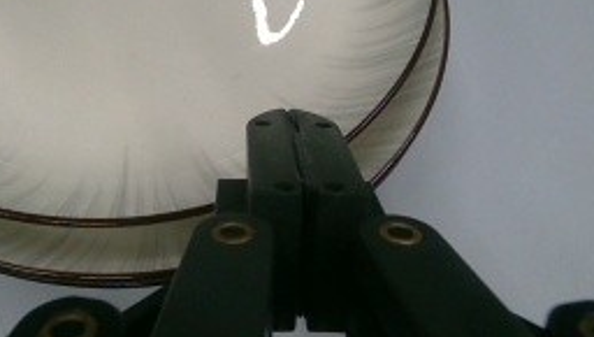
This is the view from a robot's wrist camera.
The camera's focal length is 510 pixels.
Camera-to-top plate at [93, 26] range (centimeters)? A rough figure will do.
17 centimetres
camera to the spot at pixel [374, 210] distance pls
Give it in centimeters. A rough figure will do.
8 centimetres
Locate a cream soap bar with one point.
not in the image
